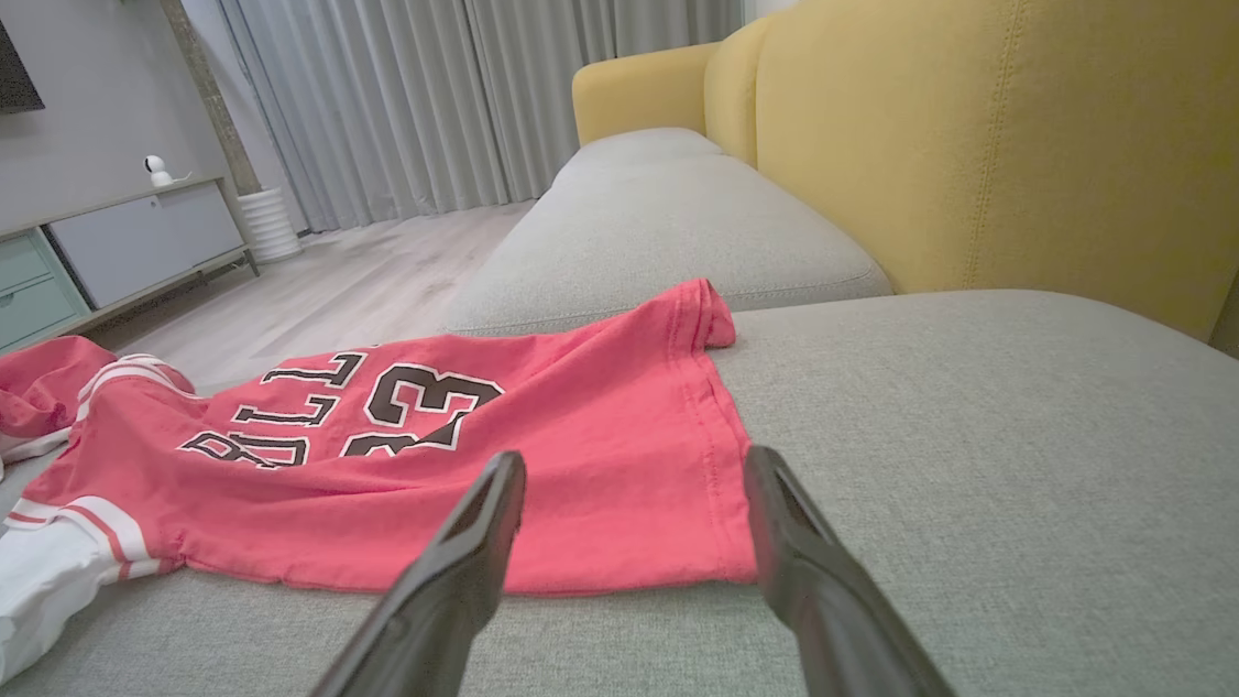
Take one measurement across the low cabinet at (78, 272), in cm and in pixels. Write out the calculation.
Actual span: about 37.7 cm
Endpoints: (64, 215), (91, 323)
Span in pixels = sqrt((91 - 64)^2 + (323 - 215)^2) = 111 px
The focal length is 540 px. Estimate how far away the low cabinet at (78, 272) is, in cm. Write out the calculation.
Distance from the camera = focal length * actual span / span in pixels = 540 * 37.7 / 111 = 183.4 cm
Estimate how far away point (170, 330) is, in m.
2.120
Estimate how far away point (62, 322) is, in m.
1.787
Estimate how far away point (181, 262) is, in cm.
229.1
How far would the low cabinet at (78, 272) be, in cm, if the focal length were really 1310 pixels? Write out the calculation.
Distance from the camera = focal length * actual span / span in pixels = 1310 * 37.7 / 111 = 444.9 cm
